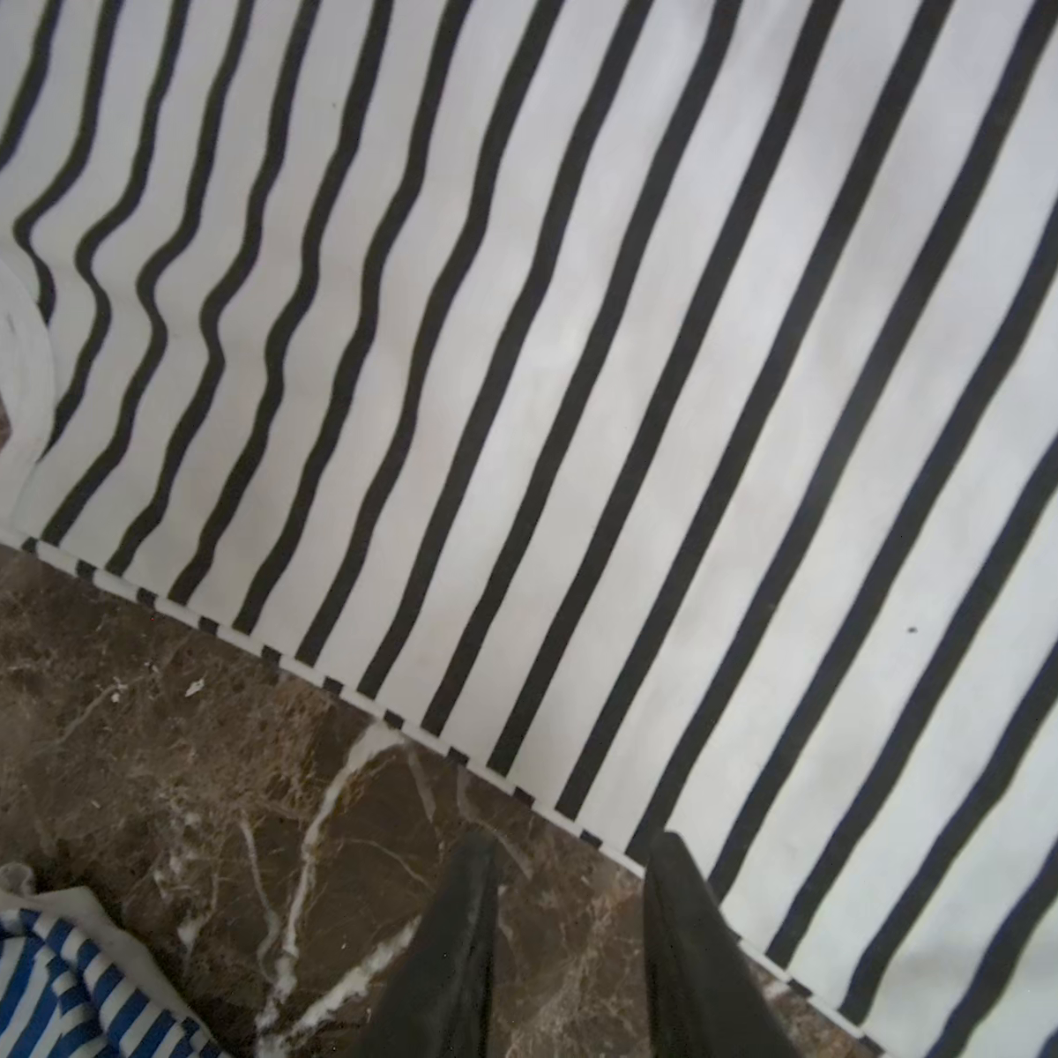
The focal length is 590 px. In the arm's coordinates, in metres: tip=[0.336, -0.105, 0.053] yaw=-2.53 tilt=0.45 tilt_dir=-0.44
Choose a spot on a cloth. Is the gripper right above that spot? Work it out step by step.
Cloth: pixel (774, 402)
Where the gripper would land: (615, 742)
Offset right in the image ≈ 0.034 m
Offset up in the image ≈ 0.073 m
Image right, in the arm's axes = (cos(yaw), sin(yaw)) = (cos(-2.53), sin(-2.53)) = (-0.819, -0.574)
Image up, in the arm's axes = (-sin(yaw), cos(yaw)) = (0.574, -0.819)
Move = offset right * image right + offset up * image up = 0.034 * (-0.819, -0.574) + 0.073 * (0.574, -0.819) = (0.014, -0.079) m
Goal = tip + move = (0.336, -0.105) + (0.014, -0.079) = (0.350, -0.184) m
Length of the move = sqrt(0.014^2 + (-0.079)^2) = 0.080 m
Lined up (within 0.02 m)? 0.080 >= 0.02, so no
